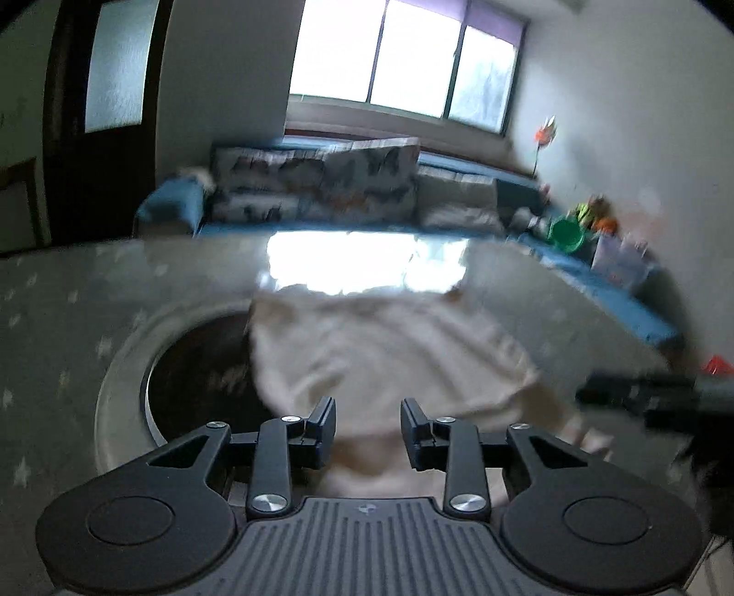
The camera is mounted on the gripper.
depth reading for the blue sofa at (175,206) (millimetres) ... 1074
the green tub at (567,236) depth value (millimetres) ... 2004
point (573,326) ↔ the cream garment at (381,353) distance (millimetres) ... 341
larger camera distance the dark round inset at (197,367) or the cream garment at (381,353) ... cream garment
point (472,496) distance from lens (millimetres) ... 65
